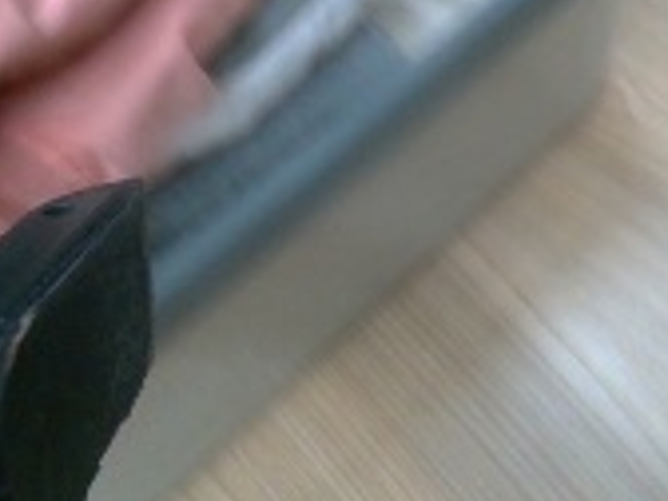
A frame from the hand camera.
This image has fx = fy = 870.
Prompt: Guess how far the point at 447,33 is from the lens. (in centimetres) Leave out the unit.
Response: 16.8

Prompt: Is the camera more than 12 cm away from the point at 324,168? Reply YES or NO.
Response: YES

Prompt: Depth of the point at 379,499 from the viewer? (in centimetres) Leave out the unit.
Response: 21.7

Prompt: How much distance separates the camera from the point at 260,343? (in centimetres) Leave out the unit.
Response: 20.1

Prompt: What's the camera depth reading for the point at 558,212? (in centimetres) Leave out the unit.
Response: 24.3

